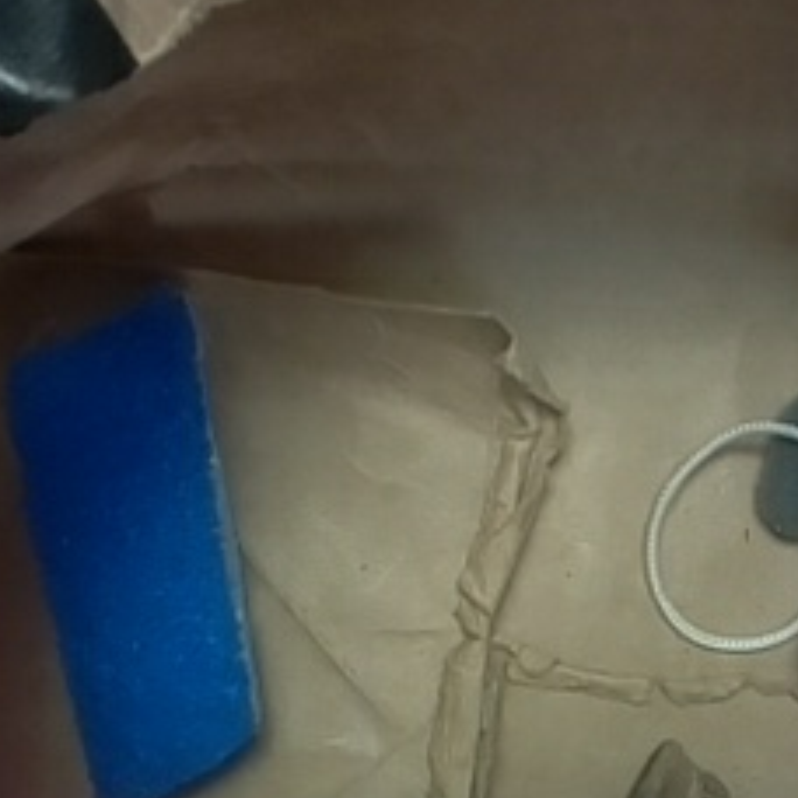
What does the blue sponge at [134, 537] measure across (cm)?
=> 2.9 centimetres
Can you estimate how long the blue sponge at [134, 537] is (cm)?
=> 7.1 centimetres
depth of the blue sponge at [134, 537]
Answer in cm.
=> 17.2 centimetres
